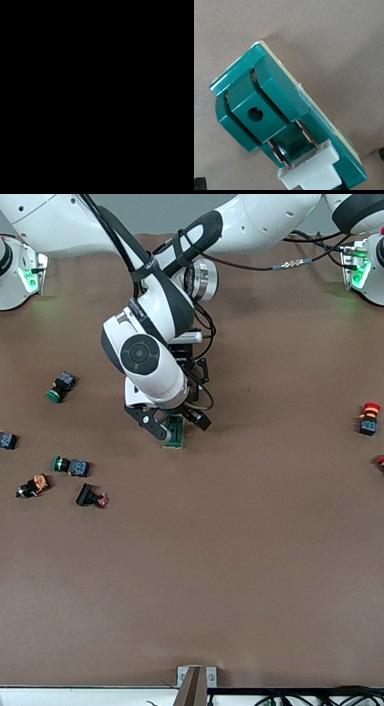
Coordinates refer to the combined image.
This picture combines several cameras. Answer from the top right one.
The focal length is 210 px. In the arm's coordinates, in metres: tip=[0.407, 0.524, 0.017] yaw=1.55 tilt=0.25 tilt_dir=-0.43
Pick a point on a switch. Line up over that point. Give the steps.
Switch: pixel (287, 135)
Where the gripper would land: (271, 167)
Error right in the image ≈ 0.016 m
Error up in the image ≈ 0.049 m
Image right, in the arm's axes = (cos(yaw), sin(yaw)) = (cos(1.55), sin(1.55)) = (0.021, 1.000)
Image up, in the arm's axes = (-sin(yaw), cos(yaw)) = (-1.000, 0.021)
Move = error right × image right + error up × image up = 0.016 × (0.021, 1.000) + 0.049 × (-1.000, 0.021) = (-0.049, 0.017) m
New position = tip + move = (0.407, 0.524) + (-0.049, 0.017) = (0.358, 0.541) m
Distance to move = √((-0.049)² + 0.017²) = 0.052 m
Already lined up (within 0.02 m)? 0.052 ≥ 0.02, so no
